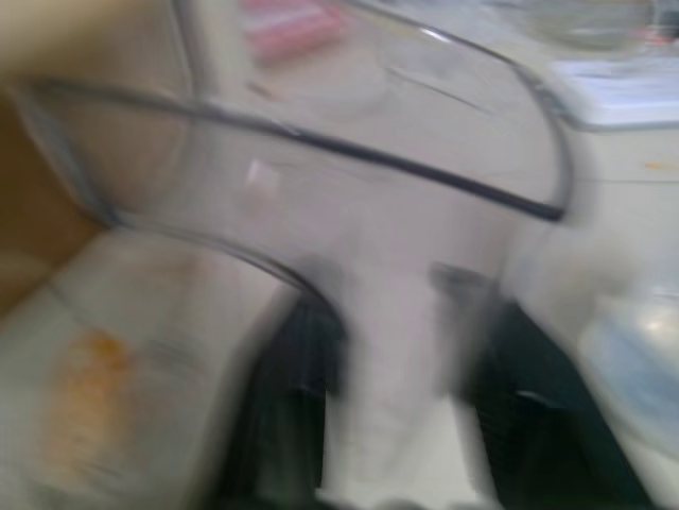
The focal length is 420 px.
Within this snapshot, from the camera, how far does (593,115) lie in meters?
0.367

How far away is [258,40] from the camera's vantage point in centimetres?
40.5

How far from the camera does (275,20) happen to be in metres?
0.422

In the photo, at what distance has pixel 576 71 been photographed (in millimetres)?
408

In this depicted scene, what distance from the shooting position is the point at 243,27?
1.323 feet

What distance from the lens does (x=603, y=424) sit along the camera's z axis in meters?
0.062

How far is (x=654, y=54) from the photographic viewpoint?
0.454 m
